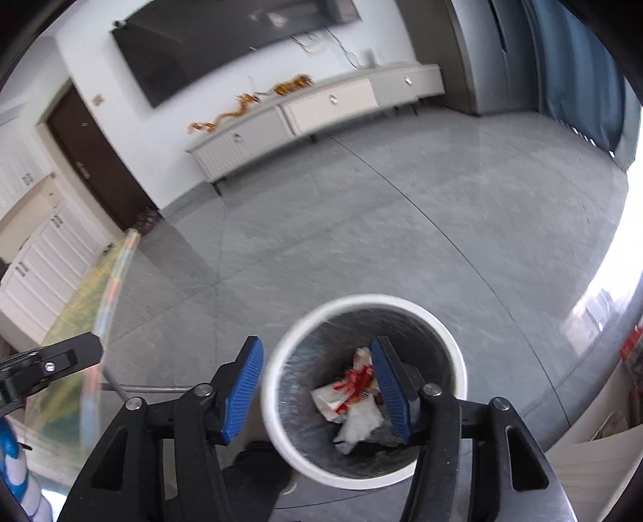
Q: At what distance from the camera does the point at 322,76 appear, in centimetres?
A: 129.3 centimetres
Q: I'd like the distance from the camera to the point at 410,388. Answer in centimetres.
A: 8.0 centimetres
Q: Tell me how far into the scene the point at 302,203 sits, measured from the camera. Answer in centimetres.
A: 106.3 centimetres
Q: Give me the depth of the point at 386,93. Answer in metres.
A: 1.240 metres
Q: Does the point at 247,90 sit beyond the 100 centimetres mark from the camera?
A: yes
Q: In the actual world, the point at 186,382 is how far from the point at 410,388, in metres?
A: 0.803 metres
